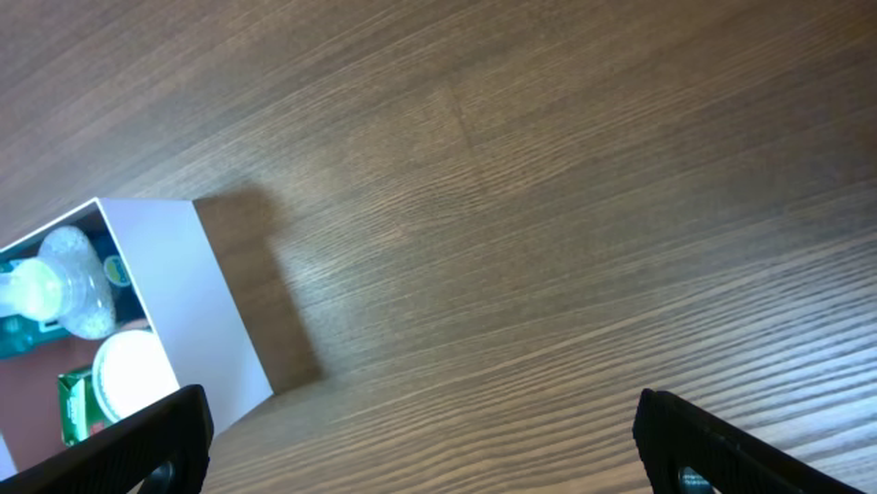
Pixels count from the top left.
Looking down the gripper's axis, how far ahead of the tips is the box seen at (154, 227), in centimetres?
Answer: 24.8 centimetres
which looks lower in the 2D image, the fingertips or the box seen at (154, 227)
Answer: the fingertips
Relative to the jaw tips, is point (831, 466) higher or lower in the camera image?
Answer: lower
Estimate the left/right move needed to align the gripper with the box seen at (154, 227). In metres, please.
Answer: left by 0.222 metres
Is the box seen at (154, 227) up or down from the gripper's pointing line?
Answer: down
